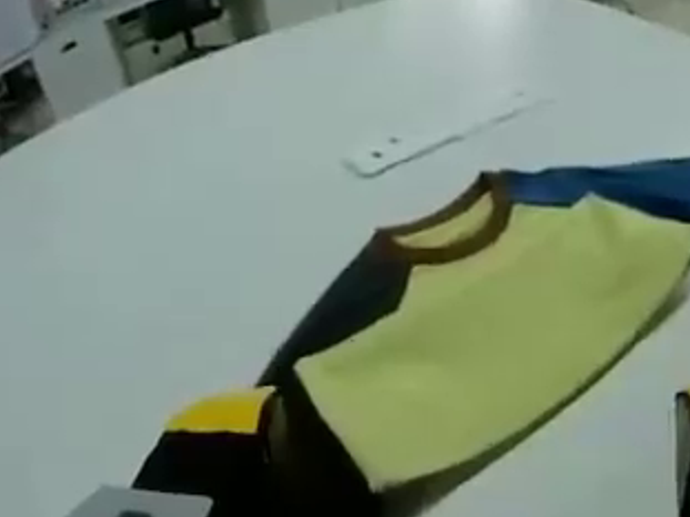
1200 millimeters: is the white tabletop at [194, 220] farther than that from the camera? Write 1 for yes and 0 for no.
0
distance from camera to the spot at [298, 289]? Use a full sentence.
The image puts the spot at [298, 289] at a depth of 396 millimeters.
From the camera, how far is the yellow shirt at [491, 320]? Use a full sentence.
The camera's distance to the yellow shirt at [491, 320] comes out to 330 millimeters.
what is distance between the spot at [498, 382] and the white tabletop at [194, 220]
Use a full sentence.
A string stretched from the spot at [498, 382] to the white tabletop at [194, 220] would measure 353 millimeters.
